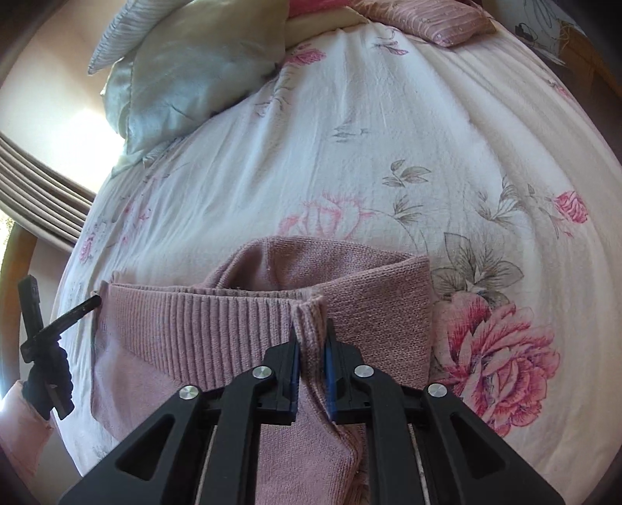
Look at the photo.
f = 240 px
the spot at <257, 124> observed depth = 31.3 centimeters
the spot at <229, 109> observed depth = 38.2 centimeters
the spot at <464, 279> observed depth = 14.3 centimeters
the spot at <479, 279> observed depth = 13.9 centimeters
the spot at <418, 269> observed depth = 13.4 centimeters
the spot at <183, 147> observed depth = 37.8 centimeters
